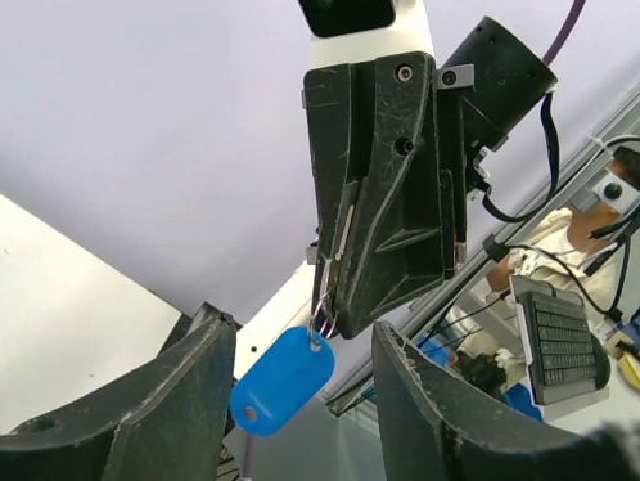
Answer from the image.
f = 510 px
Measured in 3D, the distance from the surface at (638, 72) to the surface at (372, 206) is 68.2cm.
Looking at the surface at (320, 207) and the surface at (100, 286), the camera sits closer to the surface at (320, 207).
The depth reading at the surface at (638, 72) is 69.2cm.
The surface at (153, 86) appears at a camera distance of 74.0cm.
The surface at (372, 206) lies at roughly 19.2cm from the camera.
